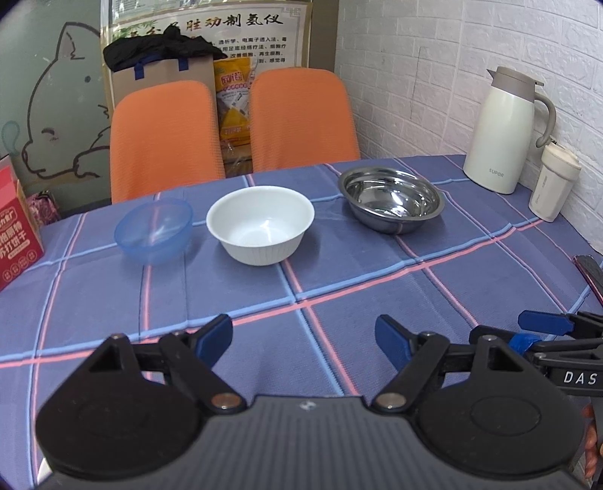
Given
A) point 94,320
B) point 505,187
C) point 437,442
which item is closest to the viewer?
point 437,442

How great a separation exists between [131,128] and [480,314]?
0.93 metres

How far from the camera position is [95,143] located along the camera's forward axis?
995 mm

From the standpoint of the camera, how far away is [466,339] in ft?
0.75

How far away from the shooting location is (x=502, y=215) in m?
0.41

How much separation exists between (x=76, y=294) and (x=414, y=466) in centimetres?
35.9

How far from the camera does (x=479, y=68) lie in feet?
1.66

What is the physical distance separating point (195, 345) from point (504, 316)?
0.30m

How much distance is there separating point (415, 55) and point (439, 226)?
680mm

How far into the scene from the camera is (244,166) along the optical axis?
3.458 feet

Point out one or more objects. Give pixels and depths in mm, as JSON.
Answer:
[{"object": "white bowl", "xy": [260, 225], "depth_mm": 337}, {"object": "blue plastic bowl", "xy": [153, 231], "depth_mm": 330}, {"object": "steel bowl", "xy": [391, 200], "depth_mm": 383}, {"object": "checked tablecloth", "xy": [339, 271], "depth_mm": 296}]

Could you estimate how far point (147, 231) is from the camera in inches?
12.76

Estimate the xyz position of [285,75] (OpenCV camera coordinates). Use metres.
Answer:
(-0.084, -0.565, 0.782)

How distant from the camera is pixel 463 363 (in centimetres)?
8.7

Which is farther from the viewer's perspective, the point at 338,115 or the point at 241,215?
the point at 338,115

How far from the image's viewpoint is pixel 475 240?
1.146 ft

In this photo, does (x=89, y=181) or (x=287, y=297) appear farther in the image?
(x=89, y=181)

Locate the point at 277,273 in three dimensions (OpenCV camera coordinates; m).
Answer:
(-0.036, 0.024, 0.291)
